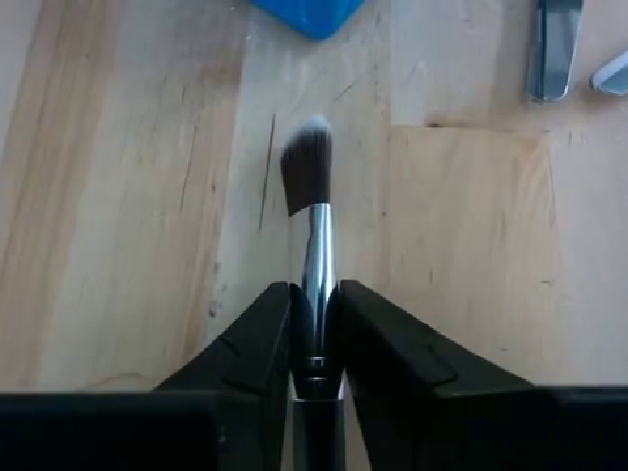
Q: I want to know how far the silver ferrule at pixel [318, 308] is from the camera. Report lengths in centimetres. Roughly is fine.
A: About 9 centimetres.
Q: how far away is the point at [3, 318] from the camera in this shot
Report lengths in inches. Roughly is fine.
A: About 4 inches.
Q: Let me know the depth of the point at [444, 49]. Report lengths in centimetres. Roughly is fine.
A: About 12 centimetres.
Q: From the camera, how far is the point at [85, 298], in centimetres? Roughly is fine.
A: About 10 centimetres.
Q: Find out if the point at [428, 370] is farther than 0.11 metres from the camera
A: No.
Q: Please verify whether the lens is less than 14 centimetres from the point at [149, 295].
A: Yes.
